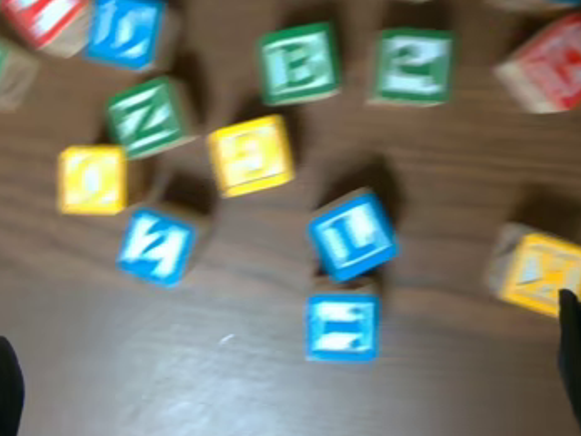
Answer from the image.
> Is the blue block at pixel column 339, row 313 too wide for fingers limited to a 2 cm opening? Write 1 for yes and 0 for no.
1
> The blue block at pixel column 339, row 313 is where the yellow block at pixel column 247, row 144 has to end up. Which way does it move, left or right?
Right.
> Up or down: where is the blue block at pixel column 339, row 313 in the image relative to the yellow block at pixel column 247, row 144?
Down.
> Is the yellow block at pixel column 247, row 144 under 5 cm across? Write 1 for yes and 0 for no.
1
